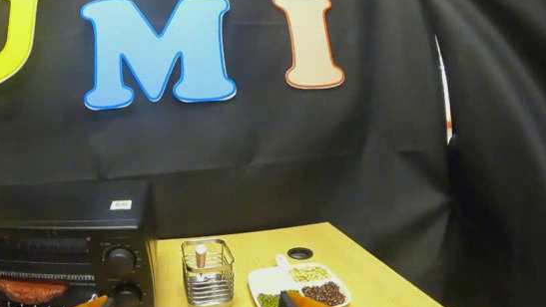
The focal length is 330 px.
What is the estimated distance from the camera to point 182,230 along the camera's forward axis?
0.700 metres

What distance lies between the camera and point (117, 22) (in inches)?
24.02

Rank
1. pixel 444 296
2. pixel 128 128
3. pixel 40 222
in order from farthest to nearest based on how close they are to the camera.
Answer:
pixel 444 296
pixel 128 128
pixel 40 222

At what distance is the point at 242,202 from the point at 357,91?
0.448m

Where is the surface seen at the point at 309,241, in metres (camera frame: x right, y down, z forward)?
(0.089, 0.218, 0.685)

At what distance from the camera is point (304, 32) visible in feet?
2.532

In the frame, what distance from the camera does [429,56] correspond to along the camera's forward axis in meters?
0.875

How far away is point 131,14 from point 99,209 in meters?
0.523

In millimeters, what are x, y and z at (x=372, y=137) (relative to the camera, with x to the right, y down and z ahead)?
(274, -51, 842)

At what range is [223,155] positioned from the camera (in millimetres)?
720

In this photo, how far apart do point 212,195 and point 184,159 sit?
0.376 ft

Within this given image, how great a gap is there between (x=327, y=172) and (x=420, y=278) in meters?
0.517

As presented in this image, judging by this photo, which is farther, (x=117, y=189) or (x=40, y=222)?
(x=117, y=189)

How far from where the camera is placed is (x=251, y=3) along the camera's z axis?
0.721m

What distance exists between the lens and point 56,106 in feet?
1.891

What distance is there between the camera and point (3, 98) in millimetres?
523

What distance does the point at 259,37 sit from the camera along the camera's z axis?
0.732 meters

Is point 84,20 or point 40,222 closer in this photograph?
point 40,222

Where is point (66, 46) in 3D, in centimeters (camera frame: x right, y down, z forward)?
(-44.4, -28.7, 57.2)

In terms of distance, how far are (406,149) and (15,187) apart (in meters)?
0.961

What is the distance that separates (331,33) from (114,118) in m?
0.602

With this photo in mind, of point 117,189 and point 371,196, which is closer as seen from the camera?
point 117,189

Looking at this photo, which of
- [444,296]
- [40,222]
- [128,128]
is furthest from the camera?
[444,296]
